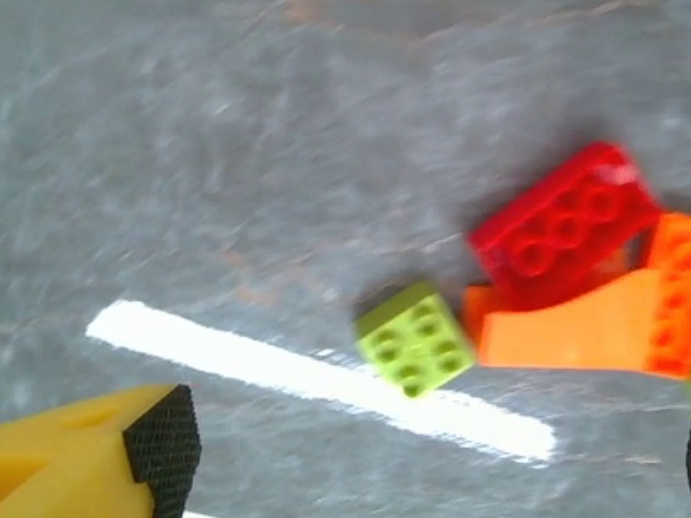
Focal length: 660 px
<question>If the gripper needs to retreat from the orange brick at column 690, row 248, does it go left or right from the camera's viewpoint?
[A] left [B] right</question>
<answer>A</answer>
<question>If the image's left-right axis were reversed, which side of the green lego at column 411, row 339 would the orange brick at column 690, row 248 be on: left or right?
[A] right [B] left</question>
<answer>B</answer>
<question>Zoomed in at the top of this image and scrolling down, which of the green lego at column 411, row 339 or the orange brick at column 690, row 248 comes into view first?
[A] the orange brick [B] the green lego</question>
<answer>A</answer>
